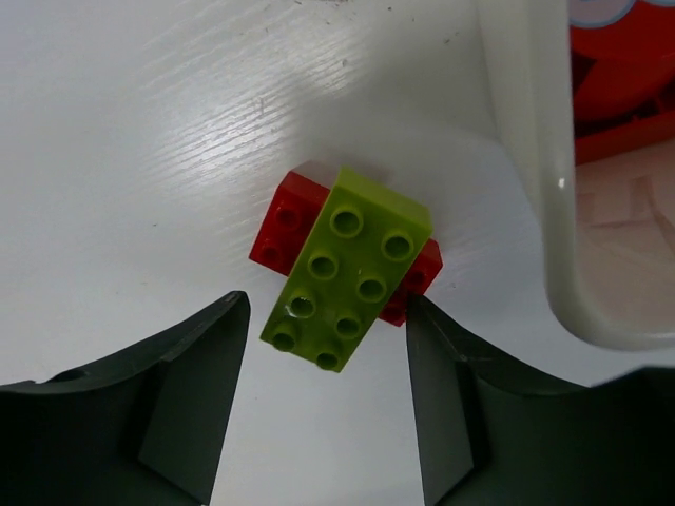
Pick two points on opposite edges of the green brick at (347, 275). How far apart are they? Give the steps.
True size ≈ 3.1 cm
Opposite edges: (300, 252), (391, 297)
Apparent size = sqrt((391 - 300)^2 + (297 - 252)^2) = 102 px
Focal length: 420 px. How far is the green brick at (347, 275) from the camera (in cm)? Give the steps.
Depth = focal length * true size / apparent size = 420 * 3.1 / 102 = 12.8 cm
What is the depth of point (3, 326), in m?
0.209
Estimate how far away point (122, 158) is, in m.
0.159
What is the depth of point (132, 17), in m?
0.136
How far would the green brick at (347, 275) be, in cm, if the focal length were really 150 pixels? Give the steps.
Depth = focal length * true size / apparent size = 150 * 3.1 / 102 = 4.6 cm
